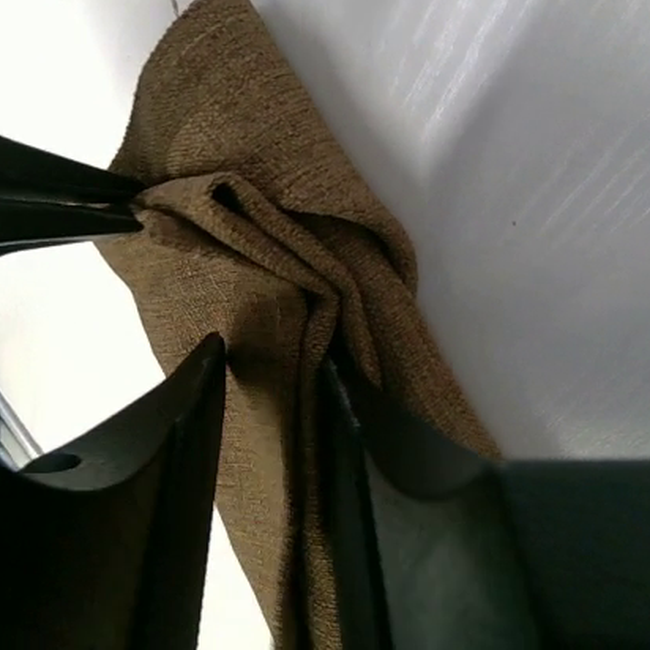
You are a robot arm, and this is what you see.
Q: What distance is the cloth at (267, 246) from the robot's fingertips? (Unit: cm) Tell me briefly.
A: The distance from the fingertips to the cloth at (267, 246) is 3.4 cm.
